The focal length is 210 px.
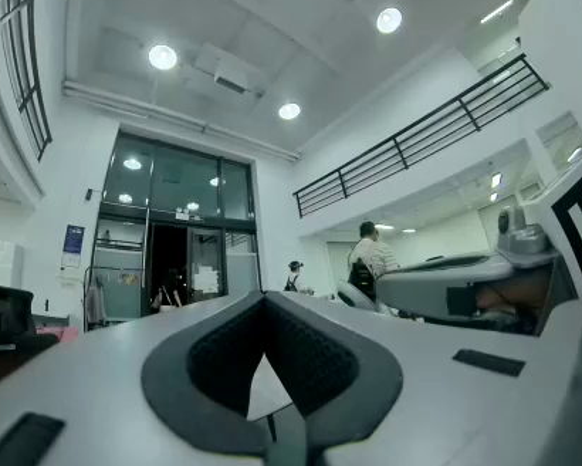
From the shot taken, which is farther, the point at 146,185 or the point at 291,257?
the point at 291,257

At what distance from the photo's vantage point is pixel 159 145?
4.349 metres

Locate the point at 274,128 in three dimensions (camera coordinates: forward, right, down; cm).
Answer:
(639.8, -47.8, -337.7)

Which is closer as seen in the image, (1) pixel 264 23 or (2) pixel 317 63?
(1) pixel 264 23

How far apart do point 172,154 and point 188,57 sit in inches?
95.56

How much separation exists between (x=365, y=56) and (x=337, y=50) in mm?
827

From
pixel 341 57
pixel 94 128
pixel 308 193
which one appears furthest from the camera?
pixel 308 193

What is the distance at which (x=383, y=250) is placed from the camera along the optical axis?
85.23 inches

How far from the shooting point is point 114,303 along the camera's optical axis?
3.125m

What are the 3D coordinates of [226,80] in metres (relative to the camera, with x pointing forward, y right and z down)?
(3.326, -1.197, -2.916)

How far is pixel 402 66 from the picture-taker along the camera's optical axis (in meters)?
4.475

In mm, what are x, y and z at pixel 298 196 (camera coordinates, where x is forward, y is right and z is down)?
(6560, 252, -1105)

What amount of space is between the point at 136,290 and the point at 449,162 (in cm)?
648.8

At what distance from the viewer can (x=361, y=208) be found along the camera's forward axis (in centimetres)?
504.8

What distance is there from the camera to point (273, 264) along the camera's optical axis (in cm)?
549.8

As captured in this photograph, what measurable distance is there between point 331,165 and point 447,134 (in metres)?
2.991

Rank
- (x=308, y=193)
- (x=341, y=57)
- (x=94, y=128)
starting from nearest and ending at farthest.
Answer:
(x=94, y=128) < (x=341, y=57) < (x=308, y=193)

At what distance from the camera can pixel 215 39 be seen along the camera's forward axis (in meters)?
3.312

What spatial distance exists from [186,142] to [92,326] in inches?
175.35

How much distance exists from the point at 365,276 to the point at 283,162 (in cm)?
546.9

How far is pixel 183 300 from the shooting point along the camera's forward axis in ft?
13.578

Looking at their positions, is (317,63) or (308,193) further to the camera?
(308,193)

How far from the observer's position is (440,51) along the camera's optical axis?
3.663 meters
